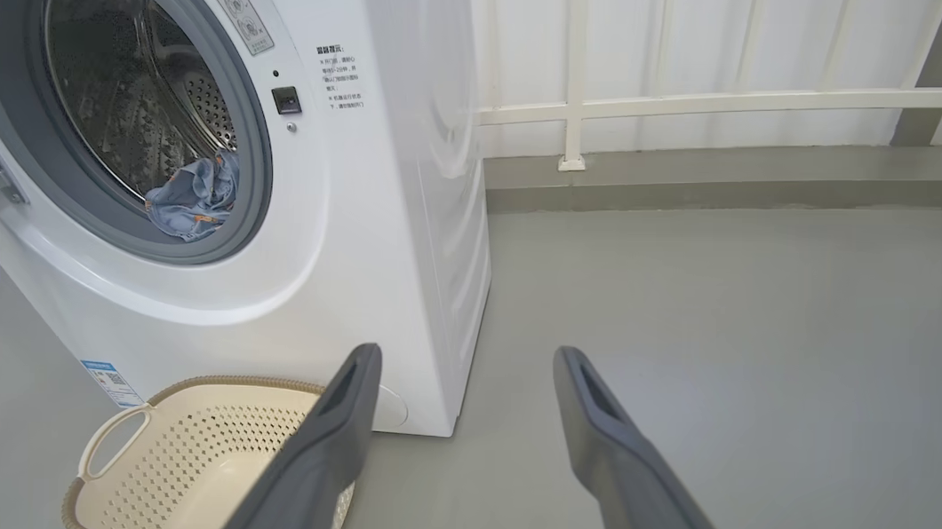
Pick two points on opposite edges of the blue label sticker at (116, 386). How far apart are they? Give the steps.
Physical span ≈ 9.2 cm
Endpoints: (94, 361), (133, 406)
Span in the image = sqrt((133 - 94)^2 + (406 - 361)^2) = 60 px
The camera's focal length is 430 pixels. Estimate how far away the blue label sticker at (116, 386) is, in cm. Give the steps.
Depth = focal length * physical span / span in the image = 430 * 9.2 / 60 = 65.9 cm
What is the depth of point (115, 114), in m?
0.57
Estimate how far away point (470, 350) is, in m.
0.65
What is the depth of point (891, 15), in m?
0.83
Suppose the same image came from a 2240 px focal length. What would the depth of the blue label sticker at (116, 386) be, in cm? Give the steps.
Depth = focal length * physical span / span in the image = 2240 * 9.2 / 60 = 343.5 cm
